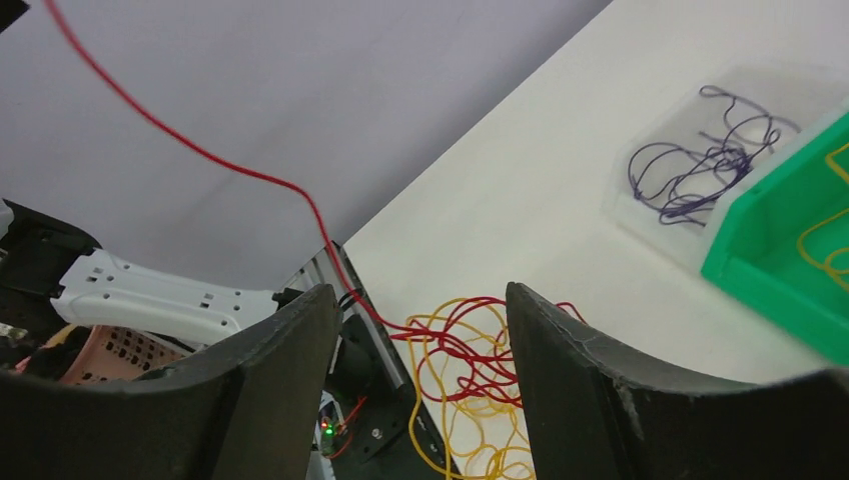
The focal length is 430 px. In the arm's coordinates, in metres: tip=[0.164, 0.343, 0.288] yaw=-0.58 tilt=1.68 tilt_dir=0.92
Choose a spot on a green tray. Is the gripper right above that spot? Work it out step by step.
Green tray: at (791, 212)
Spot straight below the gripper: below the image
Gap right in the image ≈ 0.186 m
Gap up in the image ≈ 0.156 m
Image right, in the arm's axes = (cos(yaw), sin(yaw)) = (cos(-0.58), sin(-0.58)) = (0.836, -0.548)
Image up, in the arm's axes = (-sin(yaw), cos(yaw)) = (0.548, 0.836)
Move = gap right * image right + gap up * image up = 0.186 * (0.836, -0.548) + 0.156 * (0.548, 0.836) = (0.241, 0.028) m
Target = tip + move = (0.164, 0.343) + (0.241, 0.028) = (0.405, 0.371) m
Distance to move = sqrt(0.241^2 + 0.028^2) = 0.243 m
Lined up (within 0.02 m)? 0.243 >= 0.02, so no
